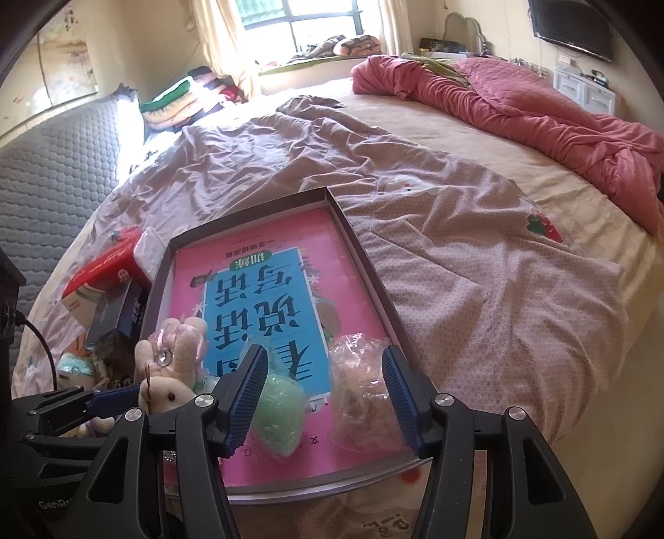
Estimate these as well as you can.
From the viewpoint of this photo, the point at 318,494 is 4.4 in away.
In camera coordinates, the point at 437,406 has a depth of 2.8 in.
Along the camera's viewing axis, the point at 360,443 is 4.8 in out.
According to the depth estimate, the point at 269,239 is 11.7 in from the camera.
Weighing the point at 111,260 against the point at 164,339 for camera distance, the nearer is the point at 164,339.
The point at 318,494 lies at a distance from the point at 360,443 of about 1.7 in.
